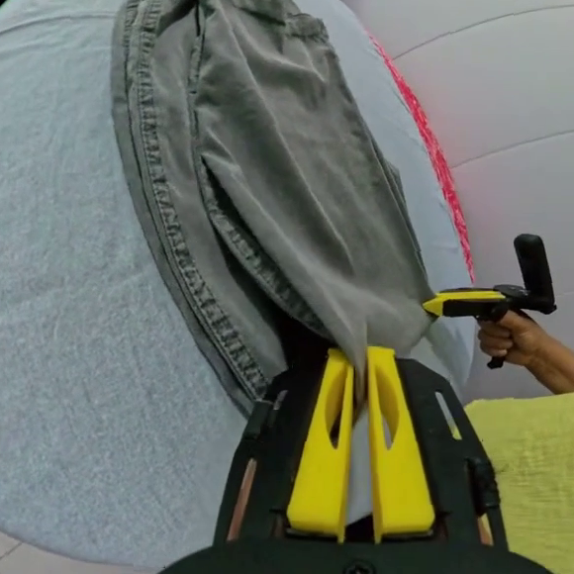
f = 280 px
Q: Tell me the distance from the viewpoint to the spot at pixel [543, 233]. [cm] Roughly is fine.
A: 98 cm.
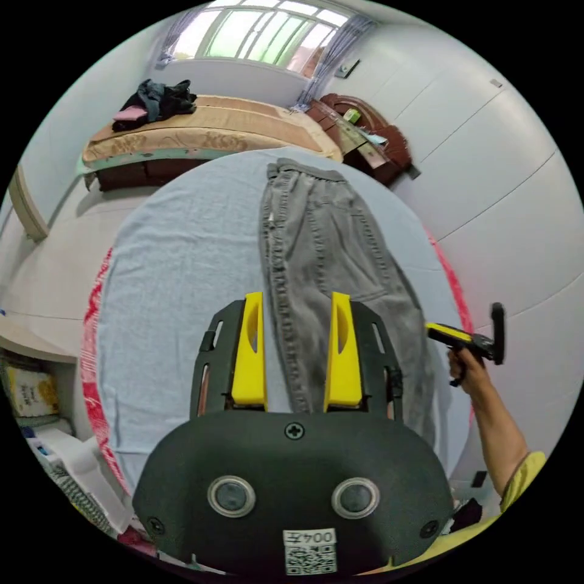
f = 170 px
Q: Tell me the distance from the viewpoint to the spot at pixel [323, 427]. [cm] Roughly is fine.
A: 5 cm.
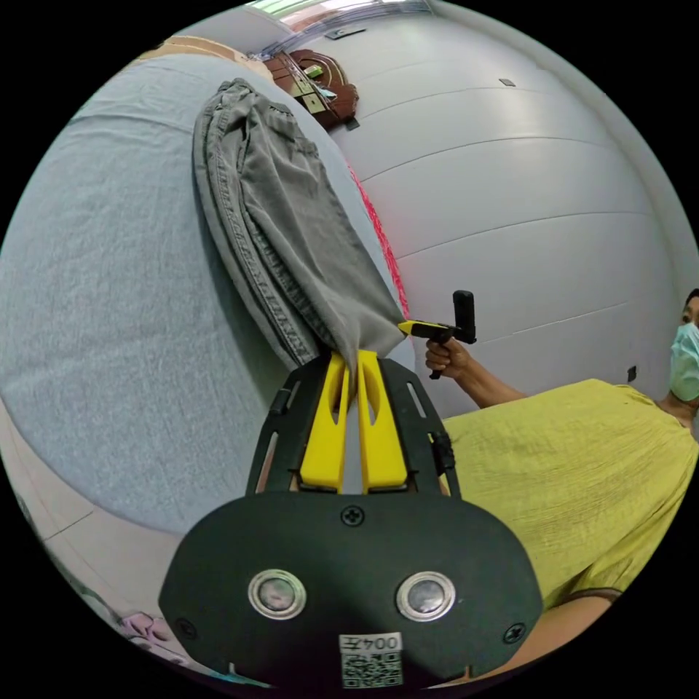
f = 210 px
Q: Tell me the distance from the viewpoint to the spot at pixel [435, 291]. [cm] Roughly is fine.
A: 141 cm.
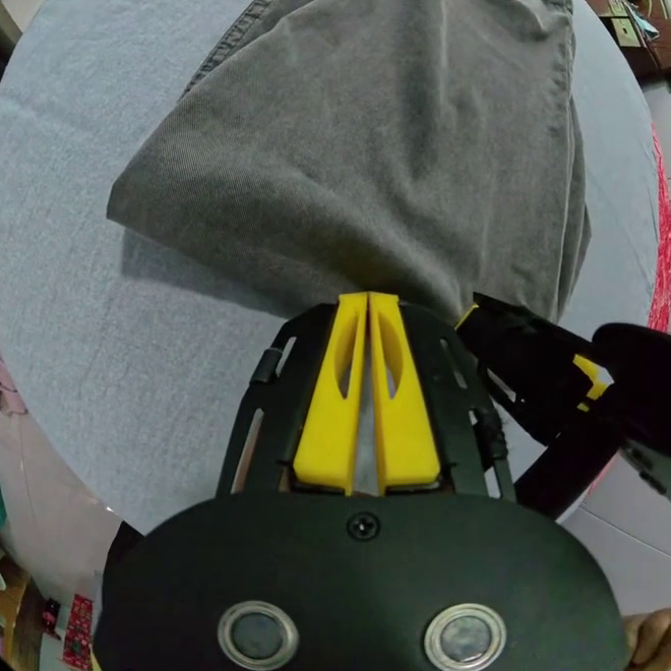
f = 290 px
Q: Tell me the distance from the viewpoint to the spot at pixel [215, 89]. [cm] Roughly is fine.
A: 13 cm.
